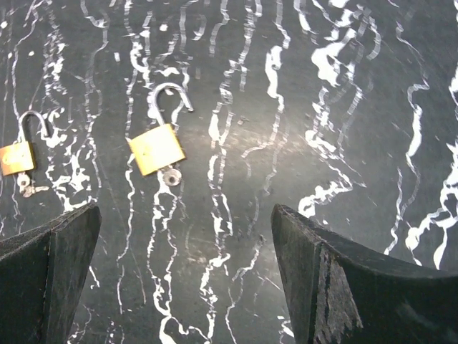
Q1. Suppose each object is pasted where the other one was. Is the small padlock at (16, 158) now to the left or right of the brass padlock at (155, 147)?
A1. Right.

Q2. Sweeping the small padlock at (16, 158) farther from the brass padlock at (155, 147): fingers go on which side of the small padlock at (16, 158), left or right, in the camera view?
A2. Right.

